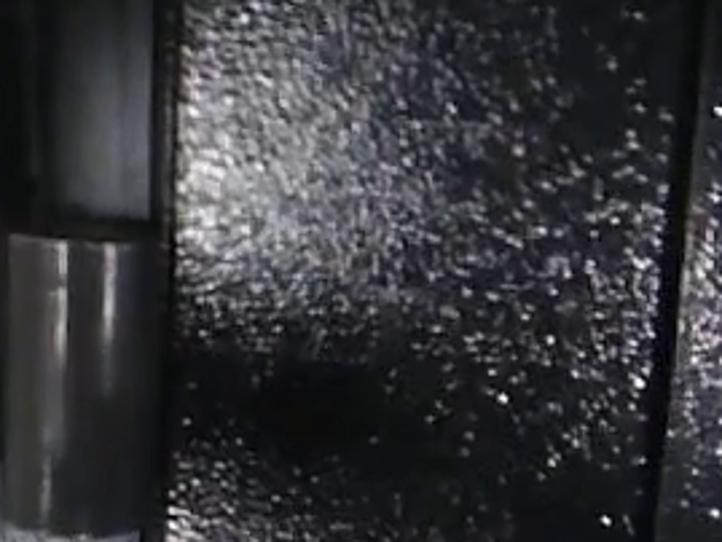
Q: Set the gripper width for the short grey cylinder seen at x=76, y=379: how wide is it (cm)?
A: 1.7 cm
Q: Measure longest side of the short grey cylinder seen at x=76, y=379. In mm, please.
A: 33 mm
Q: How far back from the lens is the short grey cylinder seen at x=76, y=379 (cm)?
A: 14.7 cm
